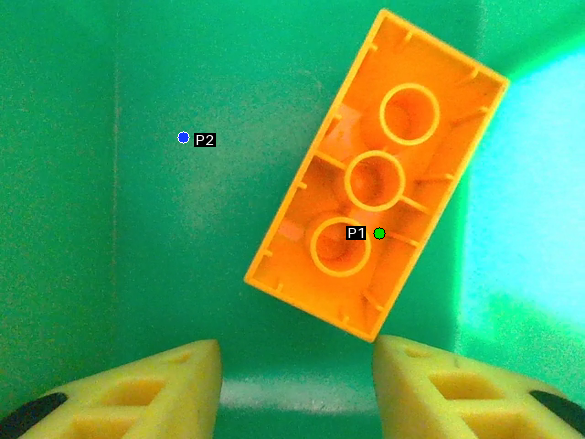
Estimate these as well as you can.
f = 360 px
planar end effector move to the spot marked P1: 2.0 cm to the right and 3.1 cm up.
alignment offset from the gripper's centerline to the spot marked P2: 3.1 cm to the left and 5.1 cm up.
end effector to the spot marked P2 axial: 2.8 cm.
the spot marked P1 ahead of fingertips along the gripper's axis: 0.9 cm.
